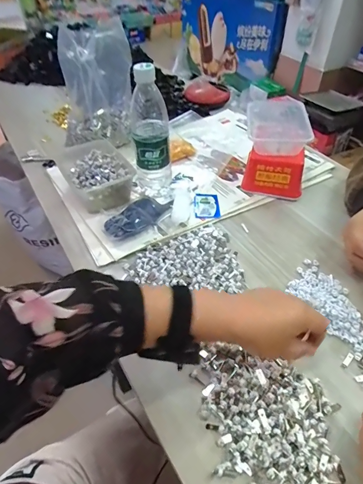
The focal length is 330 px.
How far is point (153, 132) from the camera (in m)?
0.535
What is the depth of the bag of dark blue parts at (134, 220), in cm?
57.9
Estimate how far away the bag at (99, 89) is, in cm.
68.3
